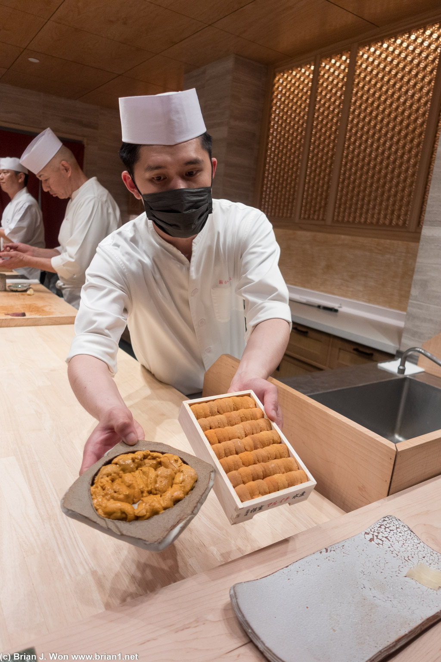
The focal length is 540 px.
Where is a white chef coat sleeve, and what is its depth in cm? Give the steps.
Position in the image: (261, 276)
Edges: (246, 341), (257, 215)
Span in the image = sqrt((257 - 246)**2 + (341 - 215)**2) = 126 px
Real span ~ 29.2 cm
Depth = focal length * real span / span in the image = 540 * 29.2 / 126 = 125.1 cm
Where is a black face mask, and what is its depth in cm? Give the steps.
Position in the image: (179, 210)
Edges: (145, 210), (212, 210)
Span in the image = 212 - 145 = 67 px
Real span ~ 14.2 cm
Depth = focal length * real span / span in the image = 540 * 14.2 / 67 = 114.4 cm
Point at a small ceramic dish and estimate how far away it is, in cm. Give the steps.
Position in the image: (140, 528)
Edges: (62, 508), (207, 495)
Span in the image = sqrt((207 - 62)**2 + (508 - 495)**2) = 146 px
Real span ~ 17.7 cm
Depth = focal length * real span / span in the image = 540 * 17.7 / 146 = 65.5 cm
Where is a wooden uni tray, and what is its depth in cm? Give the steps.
Position in the image: (222, 478)
Edges: (180, 407), (293, 504)
Span in the image = sqrt((293 - 180)**2 + (504 - 407)**2) = 149 px
Real span ~ 20.2 cm
Depth = focal length * real span / span in the image = 540 * 20.2 / 149 = 73.2 cm
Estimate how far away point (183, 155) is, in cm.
110.0
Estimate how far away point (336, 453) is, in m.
0.923
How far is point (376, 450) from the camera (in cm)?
85.6
